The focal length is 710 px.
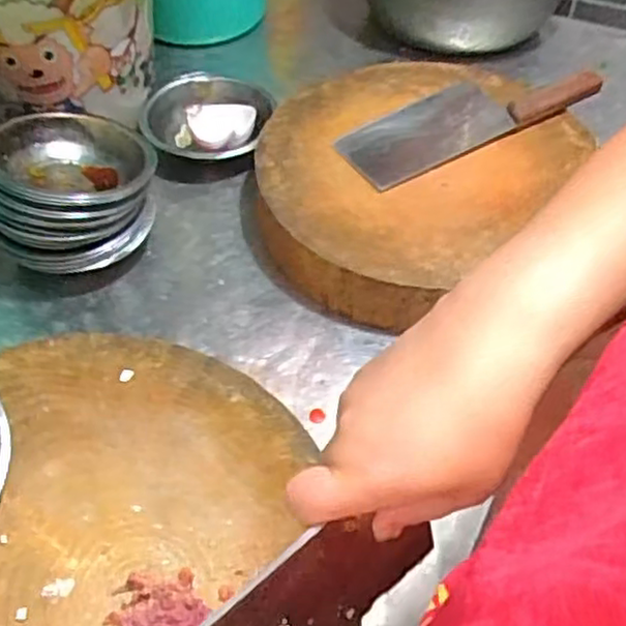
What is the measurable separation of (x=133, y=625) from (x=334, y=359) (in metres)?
0.320

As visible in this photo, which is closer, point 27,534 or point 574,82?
point 27,534

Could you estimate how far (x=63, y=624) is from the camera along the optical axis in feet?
1.406

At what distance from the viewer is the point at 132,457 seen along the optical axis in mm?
499

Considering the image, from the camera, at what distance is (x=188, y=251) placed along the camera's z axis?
767mm

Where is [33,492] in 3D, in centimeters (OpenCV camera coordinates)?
(-19.6, 12.6, 48.0)

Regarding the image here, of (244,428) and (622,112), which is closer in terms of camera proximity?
(244,428)

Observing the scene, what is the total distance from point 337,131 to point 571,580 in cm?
64.5

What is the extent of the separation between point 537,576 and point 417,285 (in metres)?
0.431

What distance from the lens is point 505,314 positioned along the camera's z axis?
0.298m

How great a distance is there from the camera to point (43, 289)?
2.360 ft

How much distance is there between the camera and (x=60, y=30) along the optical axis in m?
0.704

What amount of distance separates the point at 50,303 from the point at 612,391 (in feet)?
1.944

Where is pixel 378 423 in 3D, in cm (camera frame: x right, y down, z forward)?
(2.6, 4.5, 28.8)

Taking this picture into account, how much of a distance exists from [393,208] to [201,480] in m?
0.348

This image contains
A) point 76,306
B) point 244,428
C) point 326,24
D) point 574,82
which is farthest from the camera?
point 326,24

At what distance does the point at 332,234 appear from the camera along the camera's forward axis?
0.681 metres

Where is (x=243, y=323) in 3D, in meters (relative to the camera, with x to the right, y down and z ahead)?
(-0.070, 0.010, 0.702)

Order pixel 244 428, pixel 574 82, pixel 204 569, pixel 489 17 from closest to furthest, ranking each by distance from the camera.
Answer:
1. pixel 204 569
2. pixel 244 428
3. pixel 574 82
4. pixel 489 17

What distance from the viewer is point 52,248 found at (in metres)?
0.666

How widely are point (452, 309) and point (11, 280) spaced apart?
569mm

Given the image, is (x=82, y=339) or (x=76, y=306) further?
(x=76, y=306)

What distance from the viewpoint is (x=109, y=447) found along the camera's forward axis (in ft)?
1.655
